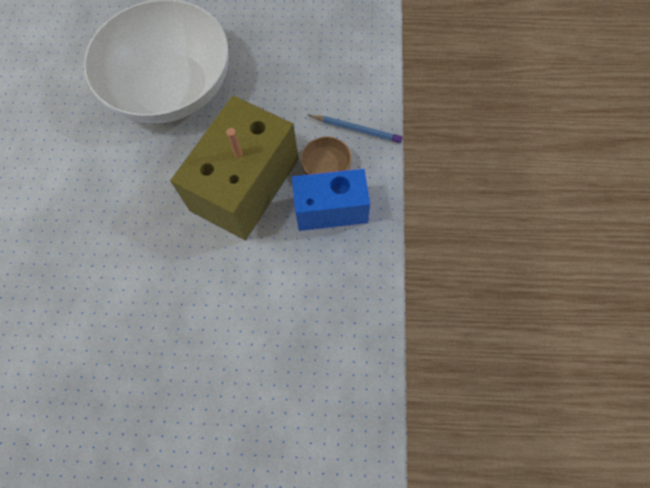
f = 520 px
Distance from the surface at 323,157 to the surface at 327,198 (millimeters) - 77mm
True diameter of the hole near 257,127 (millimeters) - 15mm
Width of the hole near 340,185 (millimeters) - 19mm
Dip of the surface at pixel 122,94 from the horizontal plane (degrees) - 38°
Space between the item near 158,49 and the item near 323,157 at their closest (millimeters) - 108mm
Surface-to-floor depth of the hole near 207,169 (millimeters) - 14mm
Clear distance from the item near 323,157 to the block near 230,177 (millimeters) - 6mm
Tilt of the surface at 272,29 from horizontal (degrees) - 0°
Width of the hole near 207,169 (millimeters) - 13mm
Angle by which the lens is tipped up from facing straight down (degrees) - 21°
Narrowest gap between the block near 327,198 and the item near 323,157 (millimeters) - 4mm
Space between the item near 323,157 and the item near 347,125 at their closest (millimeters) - 25mm
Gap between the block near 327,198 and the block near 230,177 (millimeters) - 19mm
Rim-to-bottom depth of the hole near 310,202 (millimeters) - 7mm
